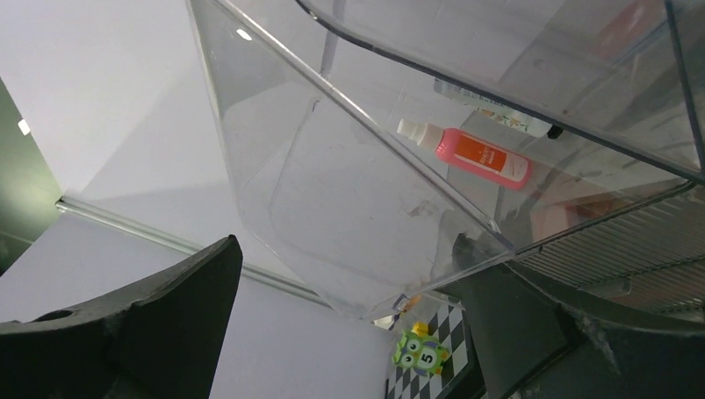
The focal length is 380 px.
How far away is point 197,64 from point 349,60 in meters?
0.321

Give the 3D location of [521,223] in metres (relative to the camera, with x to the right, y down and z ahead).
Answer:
(0.164, 0.023, 0.367)

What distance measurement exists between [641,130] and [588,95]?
0.056 m

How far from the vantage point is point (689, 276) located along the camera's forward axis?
21.7 centimetres

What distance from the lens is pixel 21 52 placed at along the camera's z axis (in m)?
0.640

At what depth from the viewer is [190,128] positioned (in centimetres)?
68.5

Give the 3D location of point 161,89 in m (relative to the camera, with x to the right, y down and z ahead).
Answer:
(-0.321, -0.184, 0.632)

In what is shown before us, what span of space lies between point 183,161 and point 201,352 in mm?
723

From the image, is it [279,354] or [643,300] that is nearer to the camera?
[643,300]

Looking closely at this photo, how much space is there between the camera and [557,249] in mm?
230

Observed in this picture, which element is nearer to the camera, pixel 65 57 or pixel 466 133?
pixel 466 133

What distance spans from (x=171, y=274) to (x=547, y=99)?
0.339 m

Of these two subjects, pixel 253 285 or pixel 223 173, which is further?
pixel 253 285

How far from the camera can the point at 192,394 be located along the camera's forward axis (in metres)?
0.103

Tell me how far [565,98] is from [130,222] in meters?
1.017

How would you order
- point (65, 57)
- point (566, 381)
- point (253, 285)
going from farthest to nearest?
point (253, 285), point (65, 57), point (566, 381)

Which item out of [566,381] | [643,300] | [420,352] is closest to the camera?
[566,381]

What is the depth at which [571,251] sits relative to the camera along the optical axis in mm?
228

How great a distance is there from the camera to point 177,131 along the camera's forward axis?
69.7cm

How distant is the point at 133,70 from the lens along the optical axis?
613mm

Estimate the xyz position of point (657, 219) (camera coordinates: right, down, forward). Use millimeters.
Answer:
(148, 10, 183)

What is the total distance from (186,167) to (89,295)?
0.413 meters

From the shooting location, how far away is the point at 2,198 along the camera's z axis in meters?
1.471
